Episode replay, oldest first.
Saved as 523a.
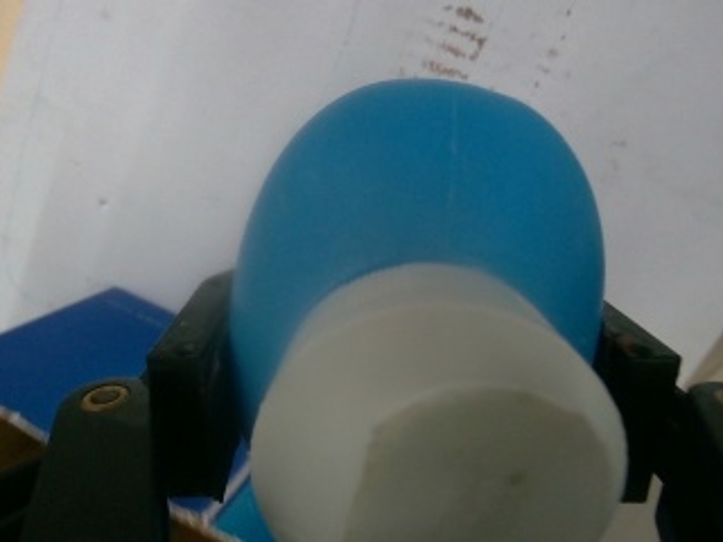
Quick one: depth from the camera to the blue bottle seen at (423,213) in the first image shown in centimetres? approximately 7.4 cm
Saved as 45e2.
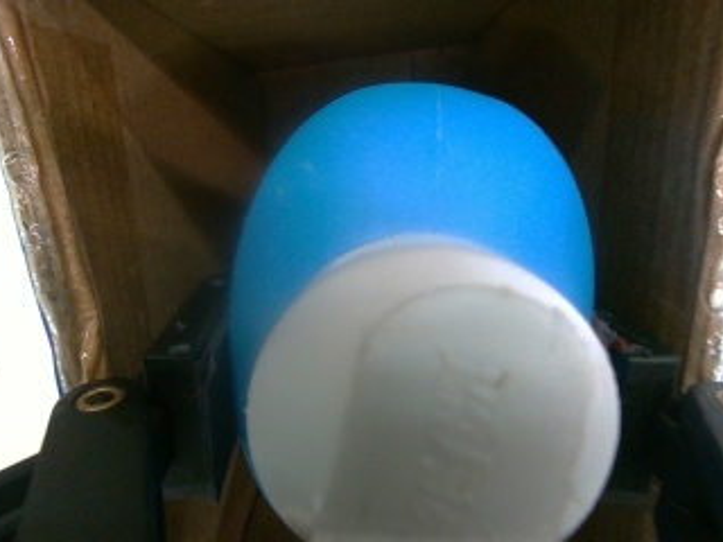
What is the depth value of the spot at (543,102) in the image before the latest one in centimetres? approximately 29.9 cm
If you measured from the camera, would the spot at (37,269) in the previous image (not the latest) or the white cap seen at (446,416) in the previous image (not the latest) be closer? the white cap seen at (446,416) in the previous image (not the latest)
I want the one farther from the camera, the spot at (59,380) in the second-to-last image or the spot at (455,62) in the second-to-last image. the spot at (455,62) in the second-to-last image
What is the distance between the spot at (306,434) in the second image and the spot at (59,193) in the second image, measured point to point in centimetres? approximately 5.1 cm
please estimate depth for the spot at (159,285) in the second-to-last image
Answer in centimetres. approximately 33.2 cm
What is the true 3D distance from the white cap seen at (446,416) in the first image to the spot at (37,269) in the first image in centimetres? approximately 37.3 cm
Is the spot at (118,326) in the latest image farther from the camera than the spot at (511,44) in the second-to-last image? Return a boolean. false
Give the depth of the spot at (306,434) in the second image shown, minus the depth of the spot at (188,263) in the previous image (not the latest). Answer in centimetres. -26.8 cm
